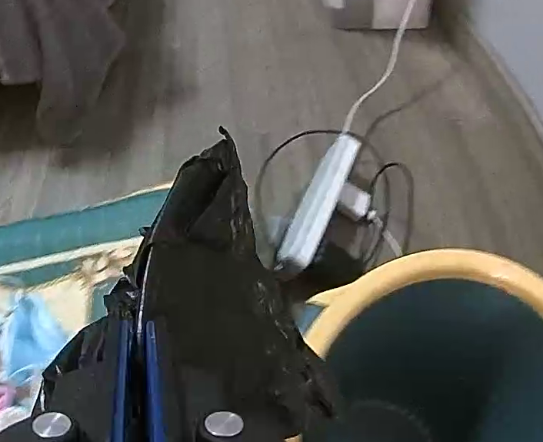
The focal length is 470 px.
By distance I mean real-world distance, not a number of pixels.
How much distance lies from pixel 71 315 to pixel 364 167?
0.53 meters

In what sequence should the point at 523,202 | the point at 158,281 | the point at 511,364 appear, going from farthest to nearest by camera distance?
1. the point at 523,202
2. the point at 511,364
3. the point at 158,281

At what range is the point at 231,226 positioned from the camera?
0.16m

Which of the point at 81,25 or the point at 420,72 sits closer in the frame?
the point at 81,25

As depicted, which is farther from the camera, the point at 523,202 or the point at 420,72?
the point at 420,72

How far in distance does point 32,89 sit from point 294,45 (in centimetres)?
57.7

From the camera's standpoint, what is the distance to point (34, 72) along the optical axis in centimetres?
68.1

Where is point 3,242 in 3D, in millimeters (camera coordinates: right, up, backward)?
(-236, -20, -372)

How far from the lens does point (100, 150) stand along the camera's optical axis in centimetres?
78.4

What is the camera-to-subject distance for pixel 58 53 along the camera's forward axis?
70.1 cm

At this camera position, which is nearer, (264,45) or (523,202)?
(523,202)

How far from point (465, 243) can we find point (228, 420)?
2.177ft

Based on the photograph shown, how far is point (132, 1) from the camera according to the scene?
111.2 cm

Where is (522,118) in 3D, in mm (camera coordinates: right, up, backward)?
(469, 175, -760)

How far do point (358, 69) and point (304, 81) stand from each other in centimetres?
11.7

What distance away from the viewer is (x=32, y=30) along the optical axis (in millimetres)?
645

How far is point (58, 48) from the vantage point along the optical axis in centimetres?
69.6

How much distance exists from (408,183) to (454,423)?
390 millimetres

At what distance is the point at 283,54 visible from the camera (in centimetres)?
93.9

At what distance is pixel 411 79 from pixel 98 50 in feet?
2.02

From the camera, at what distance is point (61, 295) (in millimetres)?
350

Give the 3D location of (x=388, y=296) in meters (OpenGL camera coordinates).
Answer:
(0.085, -0.052, -0.328)

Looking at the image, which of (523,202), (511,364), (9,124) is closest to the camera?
(511,364)
